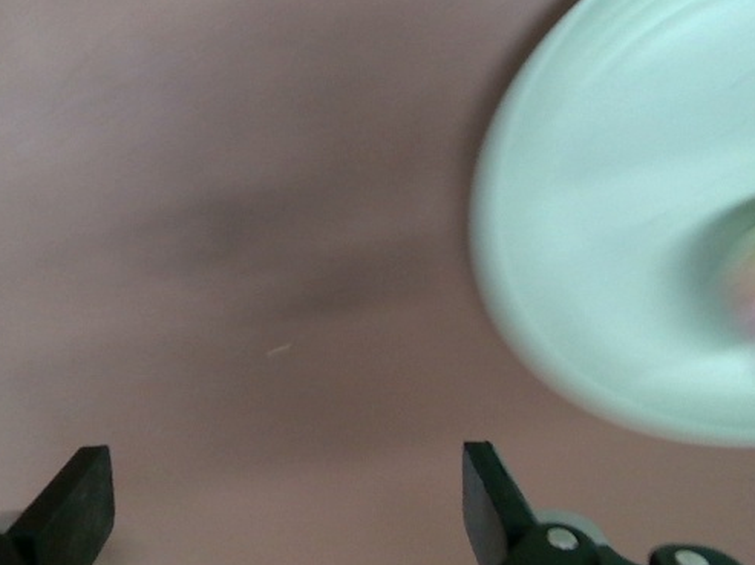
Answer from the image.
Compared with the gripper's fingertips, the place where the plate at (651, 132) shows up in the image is higher.
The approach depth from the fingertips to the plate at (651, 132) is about 8.7 centimeters.
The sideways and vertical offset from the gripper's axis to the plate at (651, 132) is 14.4 centimeters right and 9.3 centimeters up.
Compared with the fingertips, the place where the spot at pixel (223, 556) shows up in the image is lower.
